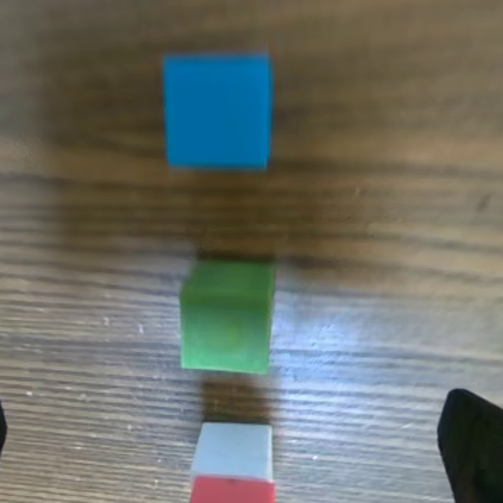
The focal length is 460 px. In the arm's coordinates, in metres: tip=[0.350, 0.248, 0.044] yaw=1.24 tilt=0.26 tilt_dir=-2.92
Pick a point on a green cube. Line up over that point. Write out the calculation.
Green cube: at (225, 317)
Where the gripper would land: (237, 334)
Offset right in the image: about -0.003 m
Offset up in the image: about 0.005 m
Image right, in the arm's axes = (cos(yaw), sin(yaw)) = (cos(1.24), sin(1.24)) = (0.325, 0.946)
Image up, in the arm's axes = (-sin(yaw), cos(yaw)) = (-0.946, 0.325)
Move = offset right * image right + offset up * image up = -0.003 * (0.325, 0.946) + 0.005 * (-0.946, 0.325) = (-0.006, -0.001) m
Target = tip + move = (0.350, 0.248) + (-0.006, -0.001) = (0.344, 0.247) m
Length of the move = sqrt((-0.006)^2 + (-0.001)^2) = 0.006 m
Lined up to begin with (within 0.02 m)? 0.006 < 0.02, so yes
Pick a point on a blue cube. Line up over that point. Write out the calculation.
Blue cube: at (218, 112)
Where the gripper would land: (237, 334)
Offset right in the image: about -0.007 m
Offset up in the image: about 0.060 m
Image right, in the arm's axes = (cos(yaw), sin(yaw)) = (cos(1.24), sin(1.24)) = (0.325, 0.946)
Image up, in the arm's axes = (-sin(yaw), cos(yaw)) = (-0.946, 0.325)
Move = offset right * image right + offset up * image up = -0.007 * (0.325, 0.946) + 0.060 * (-0.946, 0.325) = (-0.059, 0.013) m
Target = tip + move = (0.350, 0.248) + (-0.059, 0.013) = (0.291, 0.261) m
Length of the move = sqrt((-0.059)^2 + 0.013^2) = 0.060 m
Lined up to begin with (within 0.02 m)? 0.060 >= 0.02, so no
